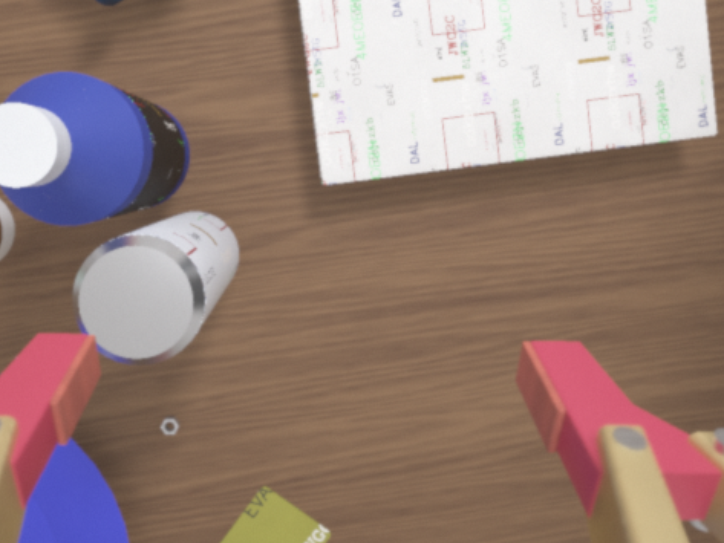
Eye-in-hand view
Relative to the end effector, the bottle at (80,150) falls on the left.
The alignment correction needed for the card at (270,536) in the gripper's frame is 1 inch left and 11 inches down.
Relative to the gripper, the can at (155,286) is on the left.
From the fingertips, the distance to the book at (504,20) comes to 11 inches.
